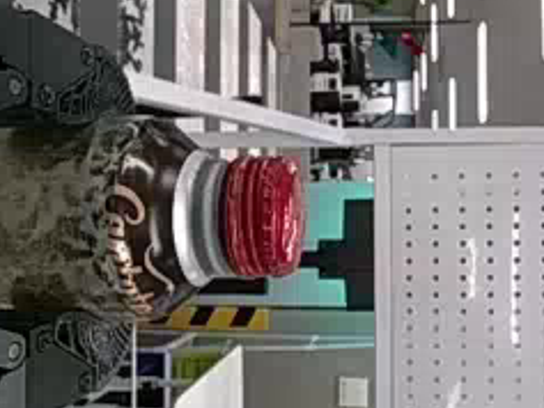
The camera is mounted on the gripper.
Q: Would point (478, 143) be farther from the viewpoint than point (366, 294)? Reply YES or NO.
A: NO
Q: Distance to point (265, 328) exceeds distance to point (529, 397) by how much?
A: 67.9 in
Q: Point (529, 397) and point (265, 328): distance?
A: 70.2 in
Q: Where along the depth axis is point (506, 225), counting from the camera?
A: 17.6 in
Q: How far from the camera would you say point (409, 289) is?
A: 18.2 in
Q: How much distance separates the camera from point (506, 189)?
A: 17.6 in
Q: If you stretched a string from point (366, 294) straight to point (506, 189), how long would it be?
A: 41.1 in
